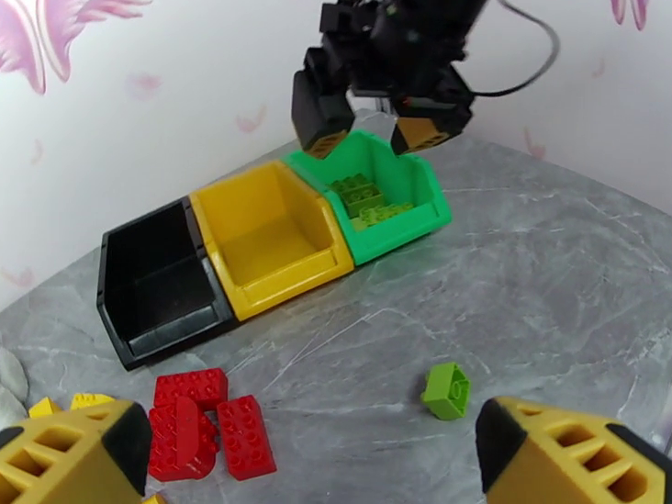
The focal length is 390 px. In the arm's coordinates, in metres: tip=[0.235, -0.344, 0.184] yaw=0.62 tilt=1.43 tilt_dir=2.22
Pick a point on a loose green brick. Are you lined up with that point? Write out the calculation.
Loose green brick: at (445, 390)
Going straight down, the gripper lands: below the picture
Gap right in the picture ≈ 0.063 m
Gap up in the picture ≈ 0.083 m
Picture right, in the arm's axes = (cos(yaw), sin(yaw)) = (cos(0.62), sin(0.62)) = (0.814, 0.581)
Picture up, in the arm's axes = (-sin(yaw), cos(yaw)) = (-0.581, 0.814)
Move = gap right · picture right + gap up · picture up = 0.063 · (0.814, 0.581) + 0.083 · (-0.581, 0.814) = (0.003, 0.104) m
Goal = tip + move = (0.235, -0.344) + (0.003, 0.104) = (0.238, -0.240) m
Length of the move = √(0.003² + 0.104²) = 0.104 m
Lined up (within 0.02 m)? 0.104 ≥ 0.02, so no
